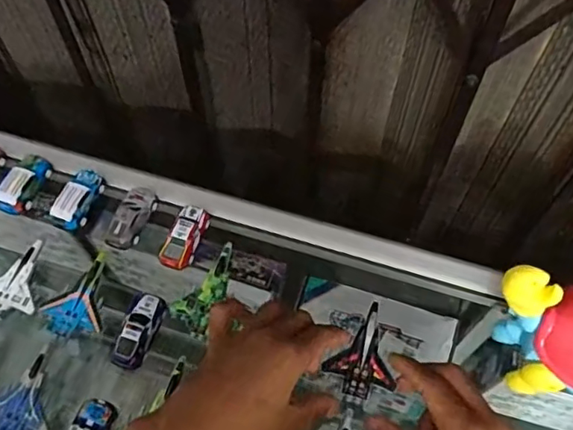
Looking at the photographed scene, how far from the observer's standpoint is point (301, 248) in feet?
1.854

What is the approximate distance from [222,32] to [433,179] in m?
0.320

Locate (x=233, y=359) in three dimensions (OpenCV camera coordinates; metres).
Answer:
(-0.036, 0.098, 0.368)

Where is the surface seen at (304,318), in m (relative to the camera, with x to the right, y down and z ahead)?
(0.014, 0.081, 0.429)

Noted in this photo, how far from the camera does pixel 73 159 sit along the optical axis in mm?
623

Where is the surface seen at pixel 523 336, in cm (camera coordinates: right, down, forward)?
(18.4, 9.4, 42.3)

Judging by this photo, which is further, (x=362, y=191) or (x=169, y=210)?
(x=362, y=191)

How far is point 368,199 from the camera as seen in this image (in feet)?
3.027

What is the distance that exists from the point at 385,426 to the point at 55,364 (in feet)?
0.916

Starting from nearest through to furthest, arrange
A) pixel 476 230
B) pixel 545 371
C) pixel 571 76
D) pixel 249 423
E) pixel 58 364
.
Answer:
pixel 249 423, pixel 545 371, pixel 58 364, pixel 571 76, pixel 476 230

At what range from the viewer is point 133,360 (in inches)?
17.56

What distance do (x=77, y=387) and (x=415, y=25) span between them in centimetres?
53.0

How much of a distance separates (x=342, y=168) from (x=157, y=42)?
13.95 inches

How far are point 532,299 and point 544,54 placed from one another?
376 millimetres

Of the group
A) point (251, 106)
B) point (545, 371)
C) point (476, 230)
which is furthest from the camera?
point (476, 230)

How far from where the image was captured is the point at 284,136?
35.23 inches

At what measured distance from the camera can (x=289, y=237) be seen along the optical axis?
0.558 m

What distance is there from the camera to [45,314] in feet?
1.509

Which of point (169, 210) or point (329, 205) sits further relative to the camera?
point (329, 205)

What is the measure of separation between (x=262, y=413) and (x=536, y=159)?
54.8 cm

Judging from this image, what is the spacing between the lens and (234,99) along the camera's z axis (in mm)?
783

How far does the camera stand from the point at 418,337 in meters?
0.587

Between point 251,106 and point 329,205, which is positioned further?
point 329,205
